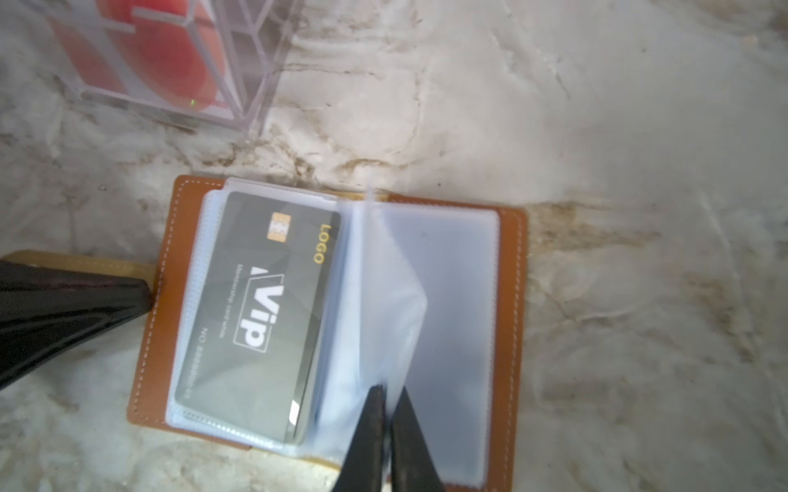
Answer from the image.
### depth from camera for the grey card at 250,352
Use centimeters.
It's roughly 10.8 cm from the lens.

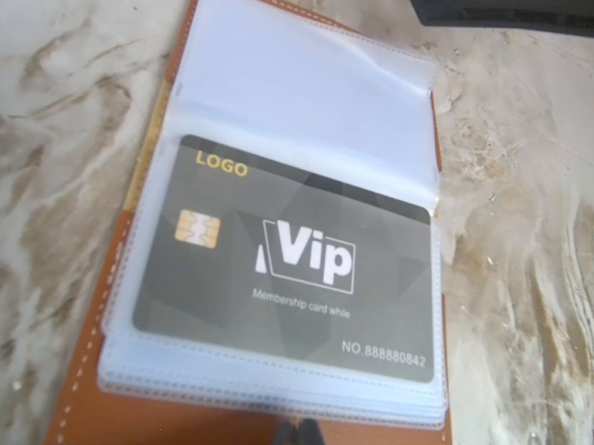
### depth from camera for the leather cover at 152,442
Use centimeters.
It's roughly 9.1 cm from the lens.

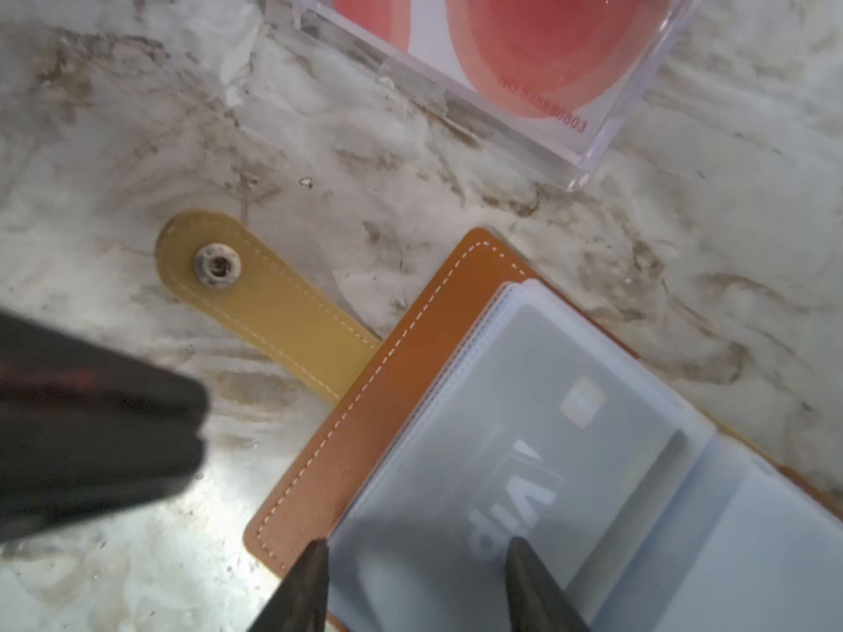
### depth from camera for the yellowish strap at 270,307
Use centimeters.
It's roughly 11.2 cm from the lens.

